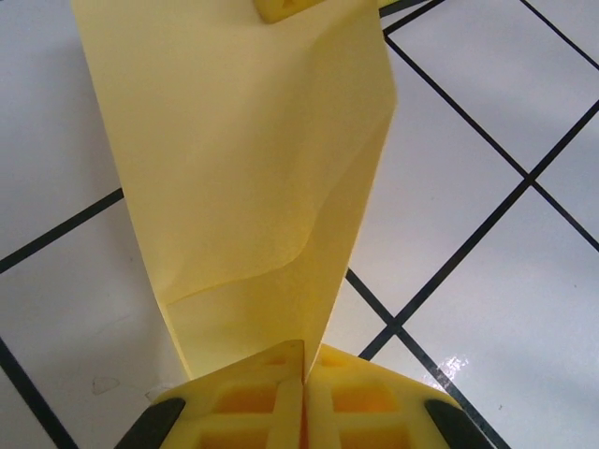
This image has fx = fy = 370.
Centering the claw on the yellow sheet at 246,123 means moving it 2.2 cm to the left and 4.4 cm up.
In the pointing direction, the distance still to close between the jaws and the yellow sheet at 246,123 is 8.0 cm.
